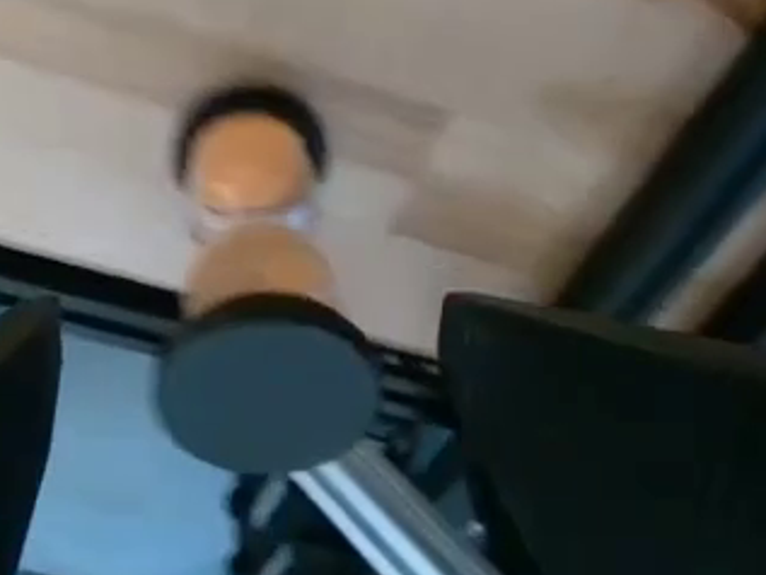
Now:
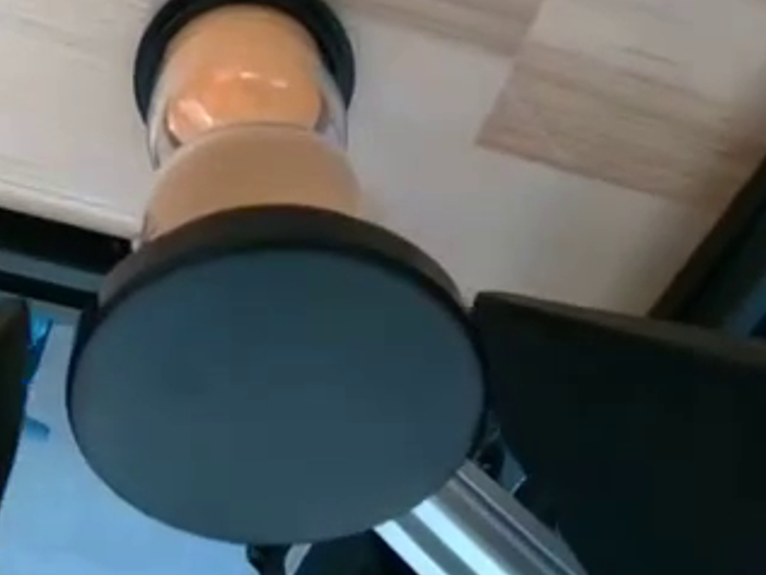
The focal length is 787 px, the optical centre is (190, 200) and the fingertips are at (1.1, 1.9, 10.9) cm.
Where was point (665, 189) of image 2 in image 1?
[523, 265]
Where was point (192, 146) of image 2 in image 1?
[223, 227]
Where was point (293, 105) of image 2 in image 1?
[288, 195]
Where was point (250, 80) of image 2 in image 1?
[259, 174]
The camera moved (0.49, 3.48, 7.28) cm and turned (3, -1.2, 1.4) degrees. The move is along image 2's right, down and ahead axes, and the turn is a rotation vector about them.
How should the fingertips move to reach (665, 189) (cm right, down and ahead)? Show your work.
Same point in image 1: (523, 265)
Lens distortion: small
Corrected for the turn = (523, 265) rotated by (-3, 1.2, -1.4) degrees = (547, 299)
Parallax in x = 547 - 665 = -118 px
Pixels from centre = 547 - 190 = 357 px
Depth = (focal length * move right - pixels from centre * move ahead) / parallax = (787 * 0.49 - 357 * 7.28) / (-118) = (385.63 - 2598.96) / (-118) = -2213.33 / (-118) = 18.8 cm
Right of the camera = (x - centre x) * depth / focal length = (665 - 190) * 18.8 / 787 = 11.3 cm
Down from the camera = (y - centre y) * depth / focal length = (189 - 200) * 18.8 / 787 = -0.3 cm
From the fingertips = (right, down, depth) - fingertips = (11.3, -0.3, 18.8) - (1.1, 1.9, 10.9) = (10.2, -2.2, 7.9) cm
Is that point where the fingertips would close? no
